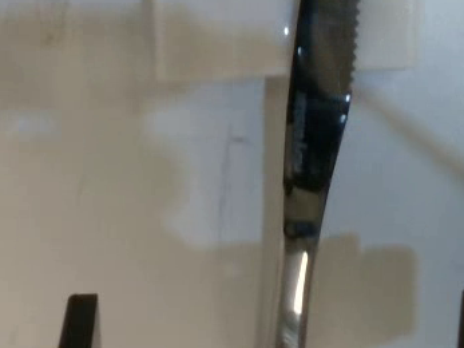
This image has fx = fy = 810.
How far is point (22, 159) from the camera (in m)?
0.267
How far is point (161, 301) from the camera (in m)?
0.271
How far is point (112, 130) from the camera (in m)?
0.262
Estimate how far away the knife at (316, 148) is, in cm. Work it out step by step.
True span ≈ 1.5 cm
Edges: (285, 145), (337, 151)
Span in pixels = √((337 - 285)² + (151 - 145)²) = 52 px
Distance from the camera = focal length × true span / span in pixels = 810 × 1.5 / 52 = 23.4 cm
